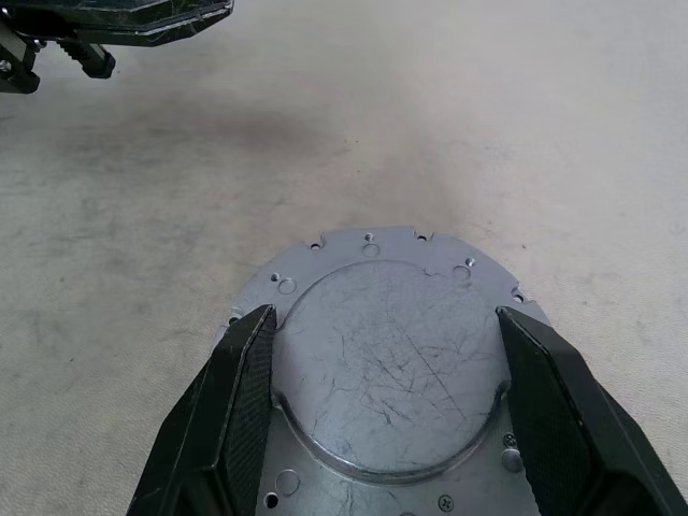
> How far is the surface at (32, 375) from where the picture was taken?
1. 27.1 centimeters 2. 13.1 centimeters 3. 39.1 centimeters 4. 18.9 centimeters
2. 13.1 centimeters
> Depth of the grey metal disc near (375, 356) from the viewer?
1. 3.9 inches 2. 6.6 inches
1. 3.9 inches
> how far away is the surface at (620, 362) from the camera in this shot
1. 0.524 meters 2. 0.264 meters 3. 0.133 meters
3. 0.133 meters
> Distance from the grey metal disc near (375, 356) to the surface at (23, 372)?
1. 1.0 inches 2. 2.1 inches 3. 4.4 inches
3. 4.4 inches
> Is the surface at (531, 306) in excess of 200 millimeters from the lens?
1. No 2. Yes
1. No
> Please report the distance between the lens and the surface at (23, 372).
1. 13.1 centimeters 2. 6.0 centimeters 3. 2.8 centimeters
1. 13.1 centimeters
